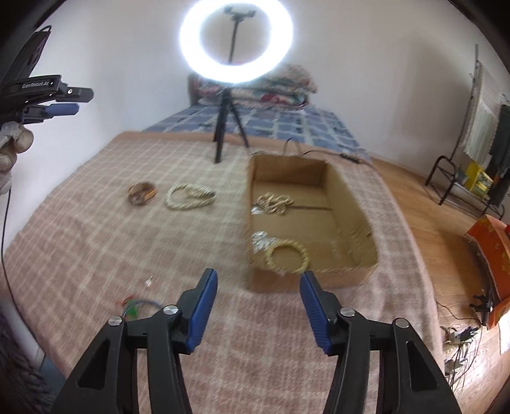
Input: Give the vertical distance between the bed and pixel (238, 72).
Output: 221 mm.
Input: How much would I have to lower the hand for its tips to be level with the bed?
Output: 115 mm.
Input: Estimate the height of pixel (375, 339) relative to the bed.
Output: 162 mm.
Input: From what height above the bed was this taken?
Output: 231 mm.
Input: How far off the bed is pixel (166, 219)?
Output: 0 mm.
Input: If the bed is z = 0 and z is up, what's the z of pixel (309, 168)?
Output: 44 mm.
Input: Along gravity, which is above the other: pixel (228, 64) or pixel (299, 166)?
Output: Pixel (228, 64).
